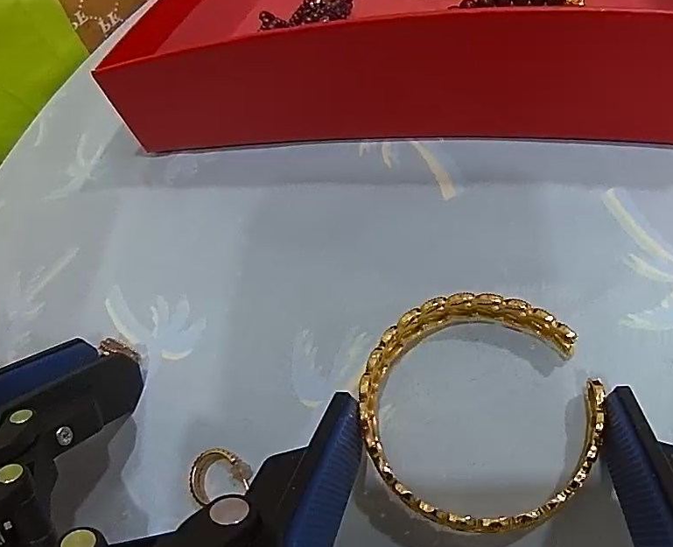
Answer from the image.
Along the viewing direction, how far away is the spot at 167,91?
Roughly 194 millimetres
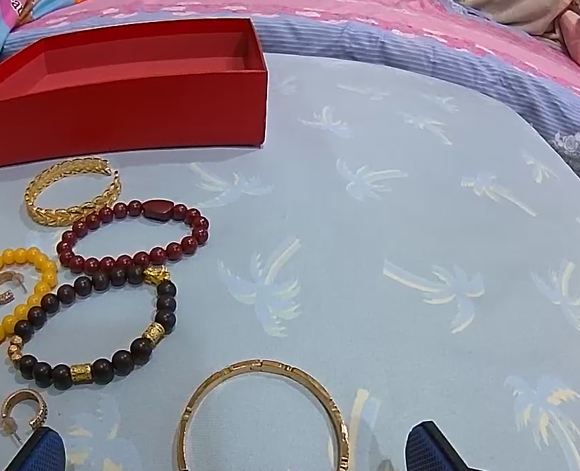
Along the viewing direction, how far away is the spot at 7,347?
Roughly 138 millimetres
